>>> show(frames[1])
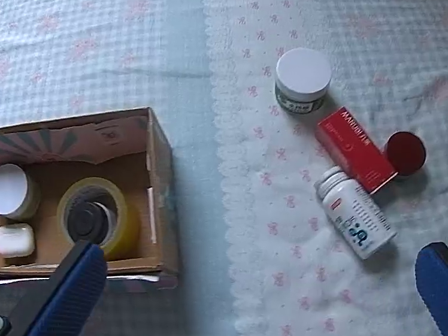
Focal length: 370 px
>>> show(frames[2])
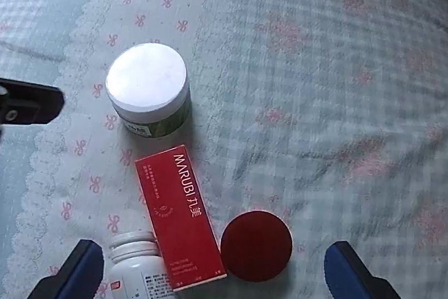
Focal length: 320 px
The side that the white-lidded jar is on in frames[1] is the right.
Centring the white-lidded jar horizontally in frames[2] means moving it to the right.
